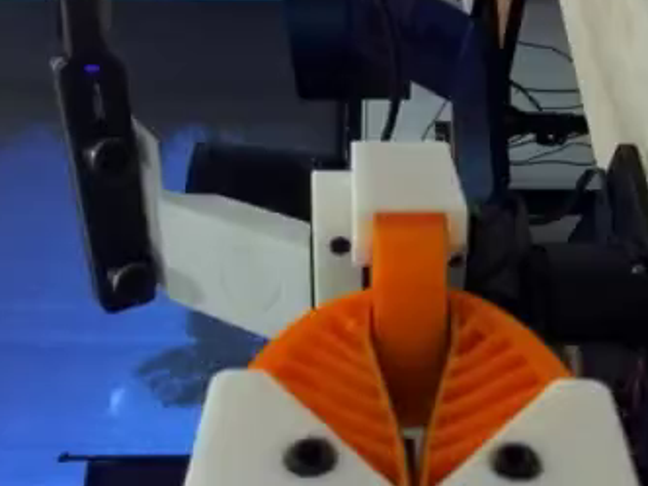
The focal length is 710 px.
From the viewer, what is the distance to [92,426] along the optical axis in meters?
2.594

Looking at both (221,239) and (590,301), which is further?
(590,301)

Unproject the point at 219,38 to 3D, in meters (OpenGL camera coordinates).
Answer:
(-0.501, 1.000, -3.589)

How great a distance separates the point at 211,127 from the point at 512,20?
231.6 centimetres

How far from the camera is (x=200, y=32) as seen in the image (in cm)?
360.5

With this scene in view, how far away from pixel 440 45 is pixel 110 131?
0.902 meters

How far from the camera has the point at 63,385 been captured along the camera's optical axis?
105.05 inches

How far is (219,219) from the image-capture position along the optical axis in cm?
32.2

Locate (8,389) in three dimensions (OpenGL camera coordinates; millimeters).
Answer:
(-1122, -529, -2672)

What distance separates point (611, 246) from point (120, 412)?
2445 mm

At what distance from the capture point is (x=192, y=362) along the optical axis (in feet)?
8.809

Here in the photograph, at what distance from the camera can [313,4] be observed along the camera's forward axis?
1637mm

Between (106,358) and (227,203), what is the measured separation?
253.0 centimetres

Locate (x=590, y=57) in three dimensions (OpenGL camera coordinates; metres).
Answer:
(0.218, 0.152, -0.571)

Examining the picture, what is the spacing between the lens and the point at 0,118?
3.245m

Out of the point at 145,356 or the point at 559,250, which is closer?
the point at 559,250

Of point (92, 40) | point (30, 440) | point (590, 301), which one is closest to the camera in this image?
point (92, 40)

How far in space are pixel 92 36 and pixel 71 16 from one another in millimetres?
11

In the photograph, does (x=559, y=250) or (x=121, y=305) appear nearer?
(x=121, y=305)

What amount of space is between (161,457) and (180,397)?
0.288m

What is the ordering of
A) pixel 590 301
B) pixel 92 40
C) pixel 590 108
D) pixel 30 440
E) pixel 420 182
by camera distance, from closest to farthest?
pixel 420 182
pixel 92 40
pixel 590 301
pixel 590 108
pixel 30 440

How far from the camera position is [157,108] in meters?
3.370

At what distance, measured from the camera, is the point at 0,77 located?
3.357 metres
